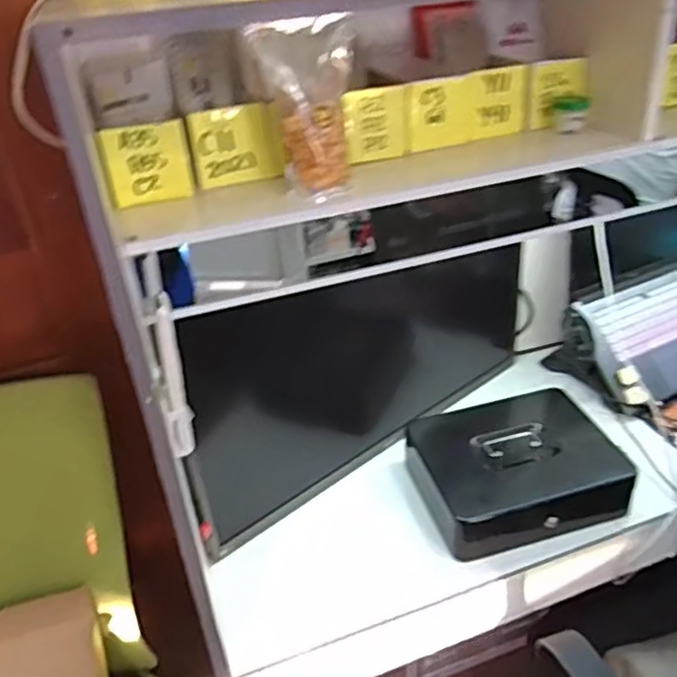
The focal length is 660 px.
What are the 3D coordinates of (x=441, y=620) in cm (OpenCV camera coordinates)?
(15.1, 41.0, 95.8)

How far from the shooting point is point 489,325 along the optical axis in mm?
1426

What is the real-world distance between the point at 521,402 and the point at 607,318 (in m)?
0.265

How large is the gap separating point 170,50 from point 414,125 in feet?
1.120

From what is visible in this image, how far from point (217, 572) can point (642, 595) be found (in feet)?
2.483

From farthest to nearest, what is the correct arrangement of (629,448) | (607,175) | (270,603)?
(607,175)
(629,448)
(270,603)

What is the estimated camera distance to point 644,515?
0.986 meters

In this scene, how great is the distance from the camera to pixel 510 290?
132.8 centimetres

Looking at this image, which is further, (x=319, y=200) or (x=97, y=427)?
(x=97, y=427)

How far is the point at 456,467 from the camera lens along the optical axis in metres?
1.029

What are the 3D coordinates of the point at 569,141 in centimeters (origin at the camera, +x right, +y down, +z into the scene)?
(33.4, -28.4, 94.0)

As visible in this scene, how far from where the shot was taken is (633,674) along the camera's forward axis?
3.207ft

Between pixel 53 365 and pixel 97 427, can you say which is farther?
pixel 53 365

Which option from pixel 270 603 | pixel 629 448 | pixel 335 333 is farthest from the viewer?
pixel 335 333

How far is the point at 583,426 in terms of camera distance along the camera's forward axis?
41.59 inches

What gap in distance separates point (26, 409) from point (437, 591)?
0.674 metres

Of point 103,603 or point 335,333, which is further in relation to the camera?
point 335,333

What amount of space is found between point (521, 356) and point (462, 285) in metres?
0.202

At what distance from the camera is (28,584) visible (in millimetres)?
1028

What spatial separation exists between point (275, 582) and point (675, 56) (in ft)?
3.301

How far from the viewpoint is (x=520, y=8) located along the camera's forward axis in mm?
1003

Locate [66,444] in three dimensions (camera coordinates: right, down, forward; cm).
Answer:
(-42.0, 16.5, 103.6)

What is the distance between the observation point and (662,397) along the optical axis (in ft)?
4.000
